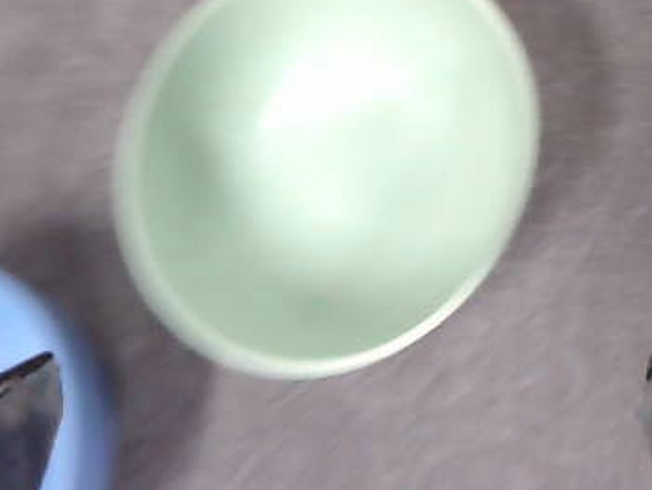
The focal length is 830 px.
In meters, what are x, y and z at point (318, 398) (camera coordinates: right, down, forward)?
(-0.003, 0.055, 0.301)

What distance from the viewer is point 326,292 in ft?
0.95

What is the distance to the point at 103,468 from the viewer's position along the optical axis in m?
0.29

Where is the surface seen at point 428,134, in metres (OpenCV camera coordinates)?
(0.036, -0.039, 0.294)

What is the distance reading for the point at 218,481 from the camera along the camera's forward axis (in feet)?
1.02

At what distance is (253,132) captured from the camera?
1.018 feet

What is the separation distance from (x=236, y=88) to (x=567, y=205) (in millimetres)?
123

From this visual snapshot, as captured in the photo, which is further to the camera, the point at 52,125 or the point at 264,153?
the point at 52,125

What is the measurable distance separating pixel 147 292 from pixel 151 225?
6.6 centimetres

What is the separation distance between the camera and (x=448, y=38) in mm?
268

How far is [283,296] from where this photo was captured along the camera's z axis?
289 millimetres

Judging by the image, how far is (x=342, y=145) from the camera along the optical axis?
31.0 cm

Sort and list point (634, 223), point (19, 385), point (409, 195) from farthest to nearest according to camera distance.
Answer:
point (409, 195) → point (634, 223) → point (19, 385)

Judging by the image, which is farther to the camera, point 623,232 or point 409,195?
point 409,195

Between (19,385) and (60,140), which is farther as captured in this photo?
(60,140)

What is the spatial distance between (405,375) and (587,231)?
0.259 ft

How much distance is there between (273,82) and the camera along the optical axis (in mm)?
304

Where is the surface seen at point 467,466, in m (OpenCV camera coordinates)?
(0.046, 0.073, 0.277)

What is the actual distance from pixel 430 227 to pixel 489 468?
82 mm

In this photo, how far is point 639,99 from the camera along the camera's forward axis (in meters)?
0.28

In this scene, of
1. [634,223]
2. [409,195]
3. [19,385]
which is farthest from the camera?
[409,195]

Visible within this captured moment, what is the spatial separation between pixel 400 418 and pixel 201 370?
8.1 centimetres

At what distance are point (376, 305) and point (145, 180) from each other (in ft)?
0.29
